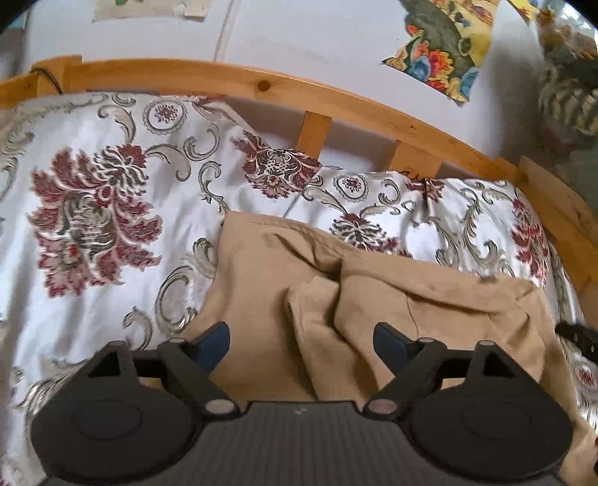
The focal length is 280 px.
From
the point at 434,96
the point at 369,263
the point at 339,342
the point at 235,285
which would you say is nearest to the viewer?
the point at 339,342

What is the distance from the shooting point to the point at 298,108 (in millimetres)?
444

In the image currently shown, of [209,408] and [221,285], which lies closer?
[209,408]

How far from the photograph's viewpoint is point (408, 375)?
0.075m

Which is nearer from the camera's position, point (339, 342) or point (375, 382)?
point (375, 382)

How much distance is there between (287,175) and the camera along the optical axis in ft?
1.403

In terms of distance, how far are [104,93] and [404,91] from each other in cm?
55.8

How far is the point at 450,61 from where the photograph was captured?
1.417 ft

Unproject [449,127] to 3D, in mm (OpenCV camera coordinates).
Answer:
(350, -314, 535)

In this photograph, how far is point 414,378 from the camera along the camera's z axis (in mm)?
73

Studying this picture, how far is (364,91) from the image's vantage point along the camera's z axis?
0.476 metres

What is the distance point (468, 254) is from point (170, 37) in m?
0.659

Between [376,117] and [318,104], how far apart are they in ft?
0.372

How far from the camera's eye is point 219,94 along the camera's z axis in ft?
1.297

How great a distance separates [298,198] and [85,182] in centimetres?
28.5

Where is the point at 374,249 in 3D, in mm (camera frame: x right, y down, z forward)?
(94, -14, 352)

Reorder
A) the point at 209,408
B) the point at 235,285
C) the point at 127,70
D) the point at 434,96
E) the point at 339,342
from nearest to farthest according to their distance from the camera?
the point at 209,408
the point at 339,342
the point at 235,285
the point at 127,70
the point at 434,96

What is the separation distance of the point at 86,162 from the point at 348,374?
33.7 centimetres

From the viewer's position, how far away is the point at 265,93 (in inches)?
16.01

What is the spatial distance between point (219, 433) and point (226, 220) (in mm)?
280

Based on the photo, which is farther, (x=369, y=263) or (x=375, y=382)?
(x=369, y=263)

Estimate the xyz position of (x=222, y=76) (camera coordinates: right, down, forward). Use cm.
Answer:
(-13.2, -30.6, 37.6)

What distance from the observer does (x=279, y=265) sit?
28.8 centimetres
